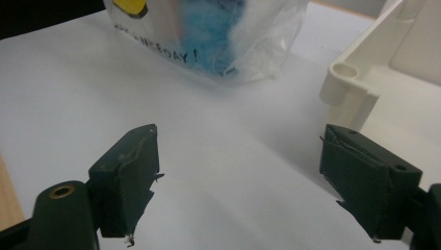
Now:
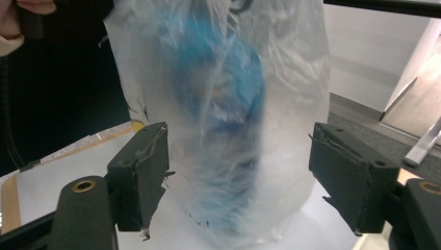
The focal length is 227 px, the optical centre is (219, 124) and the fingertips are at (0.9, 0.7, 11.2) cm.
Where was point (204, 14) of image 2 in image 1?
out of view
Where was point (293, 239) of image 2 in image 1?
[292, 72]
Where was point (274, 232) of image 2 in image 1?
[270, 66]
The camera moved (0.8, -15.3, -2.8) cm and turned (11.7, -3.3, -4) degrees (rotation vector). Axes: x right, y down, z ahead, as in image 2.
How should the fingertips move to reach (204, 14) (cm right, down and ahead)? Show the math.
In image 1: out of view, so can't triangulate
Estimated depth ≈ 12.0 cm
Right of the camera = (x - centre x) · depth / focal length = (204 - 219) · 12.0 / 227 = -0.8 cm
Down from the camera = (y - centre y) · depth / focal length = (14 - 124) · 12.0 / 227 = -5.8 cm
From the fingertips = (right, down, depth) - fingertips = (-0.8, -5.8, 12.0) - (0.9, 0.7, 11.2) = (-1.7, -6.5, 0.8) cm
If I closed now, would that point be between the fingertips? no
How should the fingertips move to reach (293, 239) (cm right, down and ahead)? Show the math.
In image 1: (292, 72)
Lens distortion: small
With the camera's turn undone = (292, 72) rotated by (-11.7, 3.3, 4) degrees = (307, 124)
Disparity in y = 124 - 239 = -115 px
Pixels from centre = 124 - 124 = 0 px
Depth = (focal length · move down - pixels from centre · move ahead) / disparity = (227 · (-15.3) - 0 · (-2.8)) / (-115) = (-3473.1 - 0) / (-115) = -3473.1 / (-115) = 30.2 cm
Right of the camera = (x - centre x) · depth / focal length = (293 - 219) · 30.2 / 227 = 9.8 cm
Down from the camera = (y - centre y) · depth / focal length = (239 - 124) · 30.2 / 227 = 15.3 cm
From the fingertips = (right, down, depth) - fingertips = (9.8, 15.3, 30.2) - (0.9, 0.7, 11.2) = (8.9, 14.6, 19.0) cm
If I closed now, would that point be between the fingertips? no
